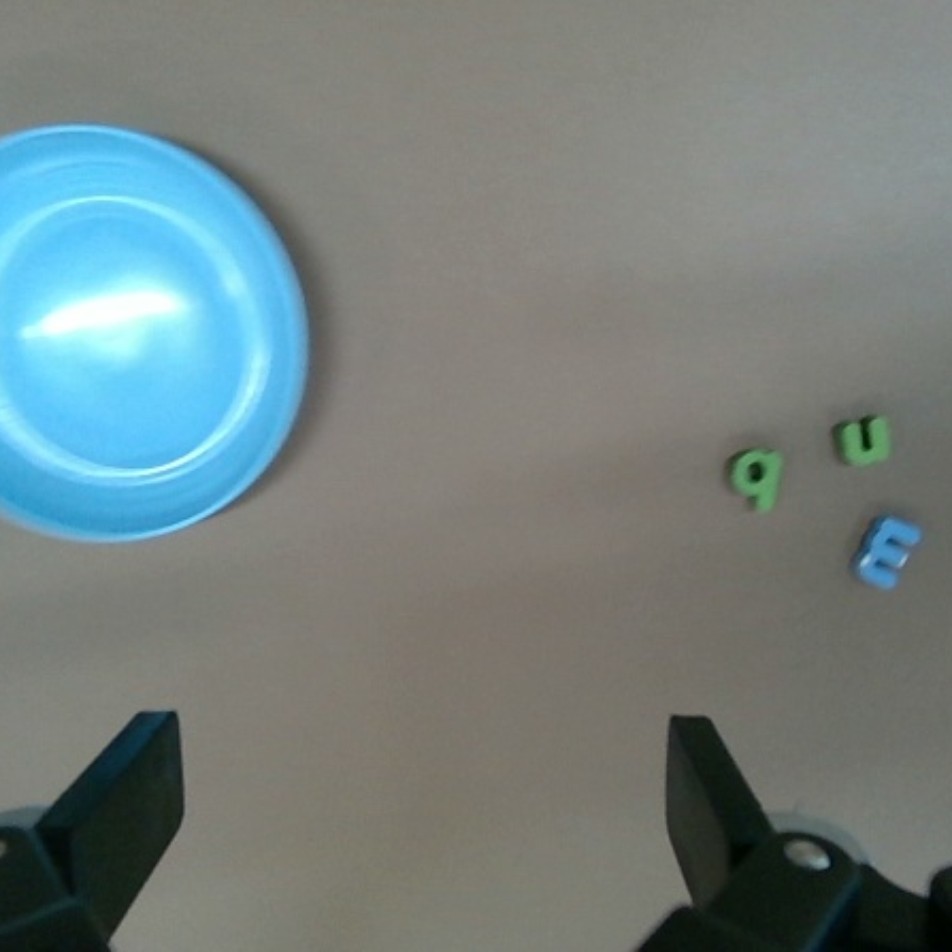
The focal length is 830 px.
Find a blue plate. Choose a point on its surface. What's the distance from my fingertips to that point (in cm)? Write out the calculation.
Where the fingertips would meet: at (423, 762), depth: about 16.4 cm
Blue plate: at (99, 337), depth: about 41.7 cm
Ahead = object depth - fingertip depth = 41.7 - 16.4 = 25.3 cm
Right of the fingertips: about -18.0 cm
Down from the fingertips: about -11.9 cm
Straight-line distance = sqrt(ahead^2 + right^2 + down^2) = sqrt(25.3^2 + (-18.0)^2 + (-11.9)^2) = 33.3 cm
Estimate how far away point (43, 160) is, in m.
0.390
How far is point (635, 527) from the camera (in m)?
0.452
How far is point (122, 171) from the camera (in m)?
0.395
